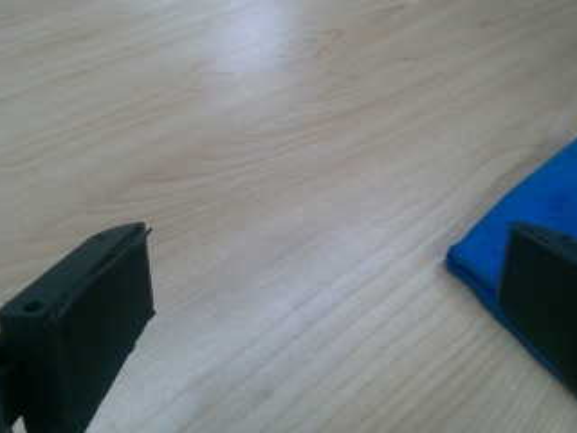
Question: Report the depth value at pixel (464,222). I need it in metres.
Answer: 0.218 m

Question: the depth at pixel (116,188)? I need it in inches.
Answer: 8.1 in

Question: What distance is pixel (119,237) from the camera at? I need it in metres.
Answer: 0.081 m

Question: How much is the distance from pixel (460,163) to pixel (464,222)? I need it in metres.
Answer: 0.043 m

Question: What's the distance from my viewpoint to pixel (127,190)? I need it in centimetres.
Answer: 20.7 cm

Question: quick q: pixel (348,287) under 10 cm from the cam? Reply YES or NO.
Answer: NO

